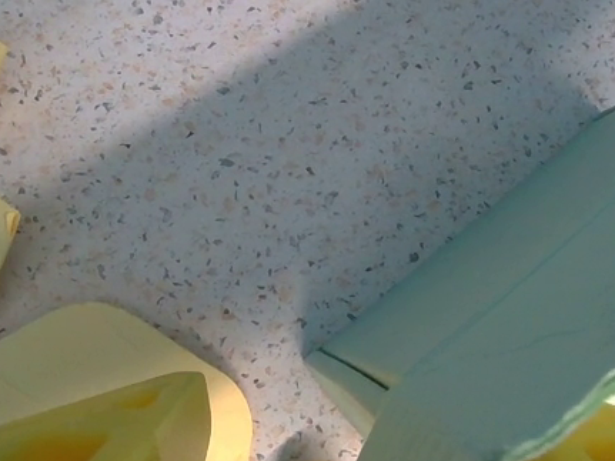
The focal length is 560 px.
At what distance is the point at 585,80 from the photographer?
217 millimetres

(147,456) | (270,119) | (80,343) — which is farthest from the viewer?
(270,119)

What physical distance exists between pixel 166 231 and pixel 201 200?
16 millimetres

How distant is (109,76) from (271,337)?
0.106 metres

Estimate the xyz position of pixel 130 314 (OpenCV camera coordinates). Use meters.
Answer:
(-0.054, 0.026, 0.176)

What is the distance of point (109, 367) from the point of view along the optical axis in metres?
0.177

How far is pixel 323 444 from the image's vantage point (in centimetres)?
18.7

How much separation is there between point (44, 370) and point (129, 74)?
100mm

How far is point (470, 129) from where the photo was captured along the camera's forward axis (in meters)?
0.208

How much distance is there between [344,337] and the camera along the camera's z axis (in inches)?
7.18

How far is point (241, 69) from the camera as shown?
7.87 inches

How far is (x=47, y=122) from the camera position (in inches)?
7.47

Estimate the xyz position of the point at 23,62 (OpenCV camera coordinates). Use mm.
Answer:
(-97, -58, 191)

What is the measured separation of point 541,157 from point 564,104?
0.025m

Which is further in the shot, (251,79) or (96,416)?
(251,79)

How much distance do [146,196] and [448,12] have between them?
0.135 meters

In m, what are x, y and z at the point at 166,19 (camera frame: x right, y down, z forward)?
(-0.051, -0.076, 0.199)

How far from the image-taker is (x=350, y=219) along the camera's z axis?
19.8 cm

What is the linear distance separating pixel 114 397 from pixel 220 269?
108 millimetres

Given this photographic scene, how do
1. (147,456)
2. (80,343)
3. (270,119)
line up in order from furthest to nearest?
(270,119)
(80,343)
(147,456)

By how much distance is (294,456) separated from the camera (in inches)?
7.33

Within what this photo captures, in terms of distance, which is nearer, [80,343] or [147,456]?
[147,456]
